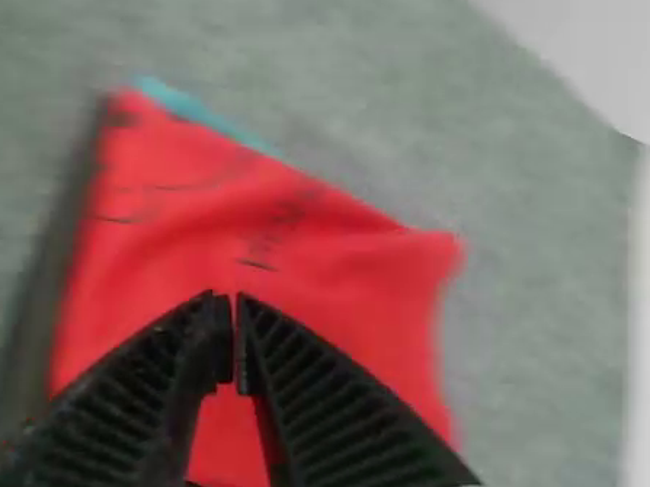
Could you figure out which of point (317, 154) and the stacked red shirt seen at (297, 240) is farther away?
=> Point (317, 154)
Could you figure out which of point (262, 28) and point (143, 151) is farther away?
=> Point (262, 28)
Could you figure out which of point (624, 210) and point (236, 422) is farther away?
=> Point (624, 210)
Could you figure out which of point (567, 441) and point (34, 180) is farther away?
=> Point (567, 441)
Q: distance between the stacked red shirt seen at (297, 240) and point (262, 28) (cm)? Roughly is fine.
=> 13 centimetres
